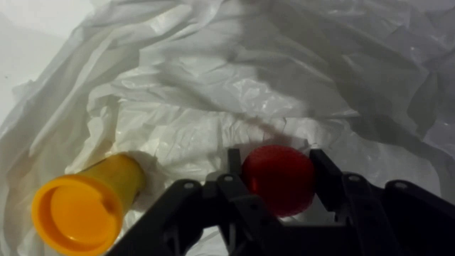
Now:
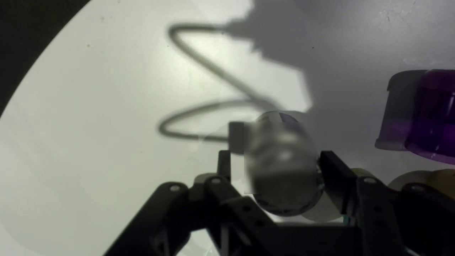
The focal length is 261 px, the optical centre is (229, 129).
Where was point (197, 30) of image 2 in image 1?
out of view
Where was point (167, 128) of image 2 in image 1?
out of view
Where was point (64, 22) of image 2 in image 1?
out of view
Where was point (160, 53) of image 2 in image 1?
out of view
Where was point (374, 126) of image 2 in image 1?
out of view
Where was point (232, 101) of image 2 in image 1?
out of view
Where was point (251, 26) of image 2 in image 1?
out of view
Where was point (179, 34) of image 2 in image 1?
out of view
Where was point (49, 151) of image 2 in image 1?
out of view
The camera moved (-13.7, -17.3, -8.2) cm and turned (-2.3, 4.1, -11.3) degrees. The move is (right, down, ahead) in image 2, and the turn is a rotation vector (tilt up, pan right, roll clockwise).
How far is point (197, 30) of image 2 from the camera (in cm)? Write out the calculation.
Same point in image 1: out of view, so can't triangulate
Depth ≈ 20.5 cm
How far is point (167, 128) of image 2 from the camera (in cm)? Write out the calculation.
Same point in image 1: out of view, so can't triangulate
Depth ≈ 23.0 cm
